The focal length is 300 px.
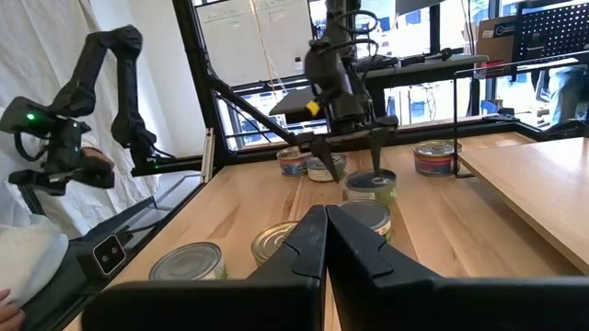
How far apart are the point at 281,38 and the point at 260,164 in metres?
1.65

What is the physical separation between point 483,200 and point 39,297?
62.9 centimetres

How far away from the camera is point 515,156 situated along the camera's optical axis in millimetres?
448

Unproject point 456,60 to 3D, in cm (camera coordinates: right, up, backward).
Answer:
(43.3, 29.0, -81.3)

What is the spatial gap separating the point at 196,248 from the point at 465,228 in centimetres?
33.4

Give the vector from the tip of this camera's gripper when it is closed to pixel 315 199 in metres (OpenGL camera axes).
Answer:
(0.020, -0.037, -0.410)

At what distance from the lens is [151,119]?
2.37 meters

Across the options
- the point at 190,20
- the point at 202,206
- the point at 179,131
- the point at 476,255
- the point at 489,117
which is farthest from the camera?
the point at 179,131

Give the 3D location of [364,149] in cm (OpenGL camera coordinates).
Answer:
(16.2, 4.1, -72.2)

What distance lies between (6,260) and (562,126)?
966 mm

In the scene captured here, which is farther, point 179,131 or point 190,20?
point 179,131

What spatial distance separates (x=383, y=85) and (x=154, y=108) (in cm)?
212.5

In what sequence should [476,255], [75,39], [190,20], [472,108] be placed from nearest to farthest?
1. [476,255]
2. [190,20]
3. [472,108]
4. [75,39]

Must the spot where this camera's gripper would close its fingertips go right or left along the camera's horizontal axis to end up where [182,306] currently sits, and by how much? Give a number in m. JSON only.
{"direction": "left", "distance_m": 0.024}

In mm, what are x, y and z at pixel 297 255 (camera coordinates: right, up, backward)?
(0, -20, -69)

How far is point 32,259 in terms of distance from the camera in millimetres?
439

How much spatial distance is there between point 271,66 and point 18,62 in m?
1.39

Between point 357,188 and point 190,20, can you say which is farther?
point 190,20

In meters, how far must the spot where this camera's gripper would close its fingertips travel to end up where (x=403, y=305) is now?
0.06

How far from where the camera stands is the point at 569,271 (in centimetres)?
29.0

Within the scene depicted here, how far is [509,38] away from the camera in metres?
1.34

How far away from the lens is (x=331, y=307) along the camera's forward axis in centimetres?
29.7

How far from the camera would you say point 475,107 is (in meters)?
0.96

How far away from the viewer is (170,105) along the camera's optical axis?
252.6 cm

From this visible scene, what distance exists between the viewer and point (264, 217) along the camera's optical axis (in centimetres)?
48.7

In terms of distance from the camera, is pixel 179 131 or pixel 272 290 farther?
pixel 179 131

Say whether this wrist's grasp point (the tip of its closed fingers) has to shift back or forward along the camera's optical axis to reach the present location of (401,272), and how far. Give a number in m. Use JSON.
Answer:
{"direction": "back", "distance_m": 0.048}
